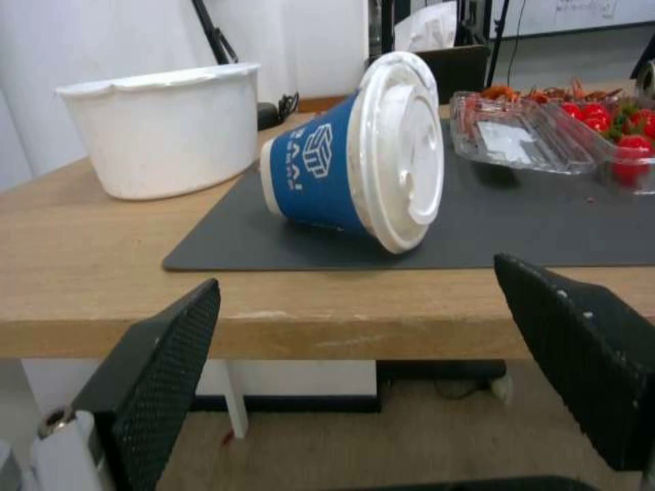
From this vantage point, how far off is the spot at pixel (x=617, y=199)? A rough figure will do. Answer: 26 cm
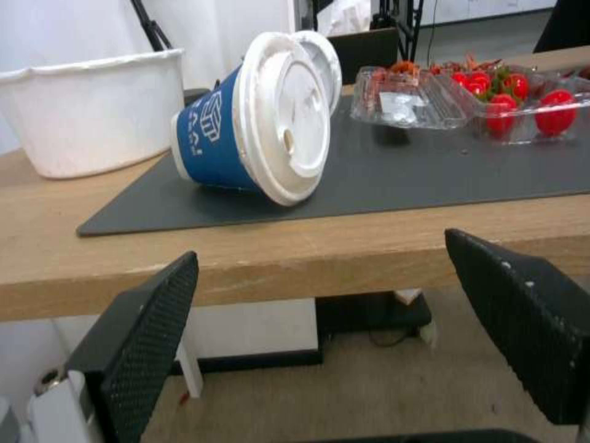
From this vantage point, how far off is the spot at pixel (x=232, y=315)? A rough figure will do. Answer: 109 cm
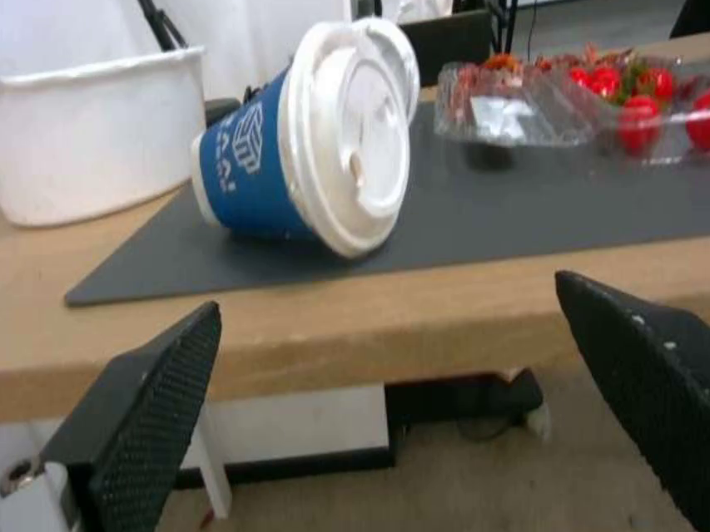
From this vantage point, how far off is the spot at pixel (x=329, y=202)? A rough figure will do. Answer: 19 cm
